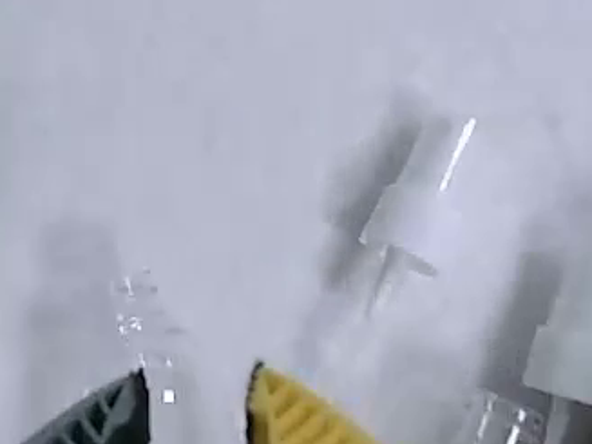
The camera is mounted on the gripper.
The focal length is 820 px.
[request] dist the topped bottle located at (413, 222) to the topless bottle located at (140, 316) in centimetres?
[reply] 8.3 cm
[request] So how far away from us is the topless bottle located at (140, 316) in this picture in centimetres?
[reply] 22.6 cm
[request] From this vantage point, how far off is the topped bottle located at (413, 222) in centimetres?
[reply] 24.0 cm
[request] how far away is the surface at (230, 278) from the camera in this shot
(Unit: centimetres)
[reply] 23.1 cm
